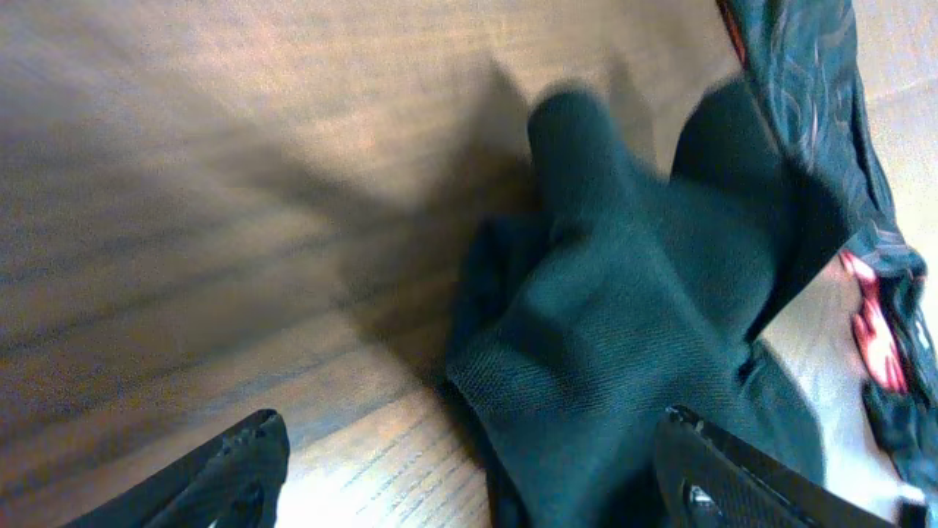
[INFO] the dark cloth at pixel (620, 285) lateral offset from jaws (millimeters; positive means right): 42
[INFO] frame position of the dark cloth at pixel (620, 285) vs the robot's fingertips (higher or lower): higher
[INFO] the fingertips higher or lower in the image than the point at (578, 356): lower
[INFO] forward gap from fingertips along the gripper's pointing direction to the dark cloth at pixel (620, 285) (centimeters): 4.8
